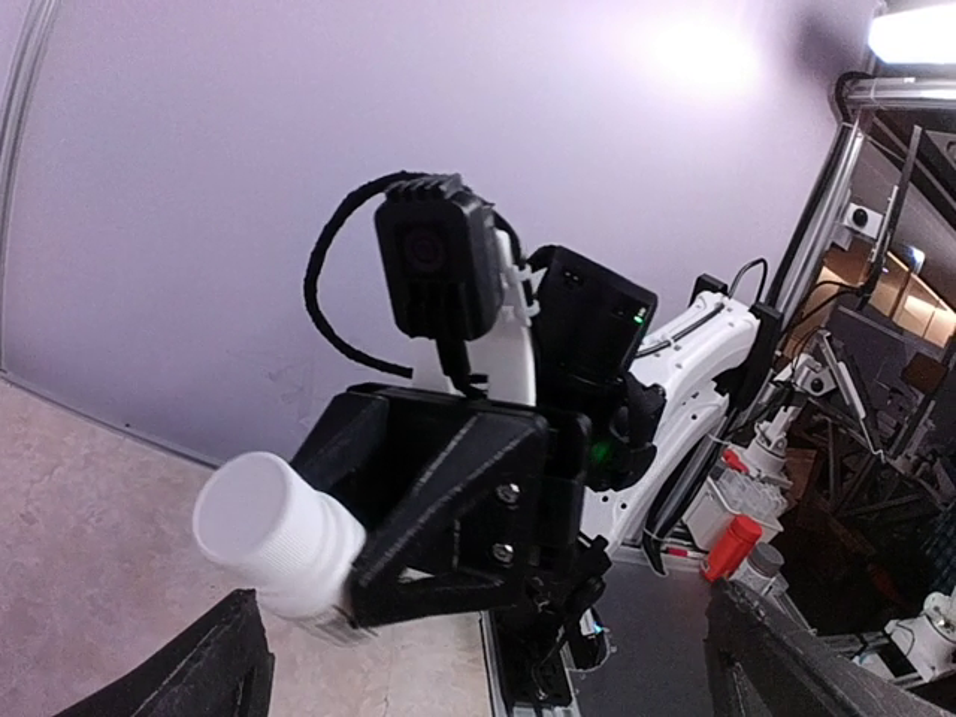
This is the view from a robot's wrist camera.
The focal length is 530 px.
what correction lines the end effector up with the white bottle at (277, 526)? horizontal and vertical
(in mm)
40 mm to the left / 18 mm up
How far forward must the end effector still travel before its fingertips come level with the white bottle at (277, 526), in mm?
7 mm
